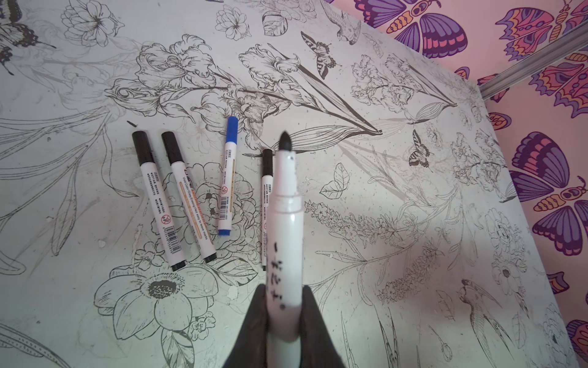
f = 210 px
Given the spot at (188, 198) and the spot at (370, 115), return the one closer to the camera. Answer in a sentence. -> Between the spot at (188, 198) and the spot at (370, 115), the one that comes first in depth is the spot at (188, 198).
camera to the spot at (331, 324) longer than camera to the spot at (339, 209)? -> no
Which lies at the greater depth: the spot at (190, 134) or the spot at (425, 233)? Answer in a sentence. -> Of the spot at (190, 134) and the spot at (425, 233), the one with the larger depth is the spot at (425, 233).
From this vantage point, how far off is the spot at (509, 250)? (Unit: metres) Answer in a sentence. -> The scene depth at the spot at (509, 250) is 0.440 m.
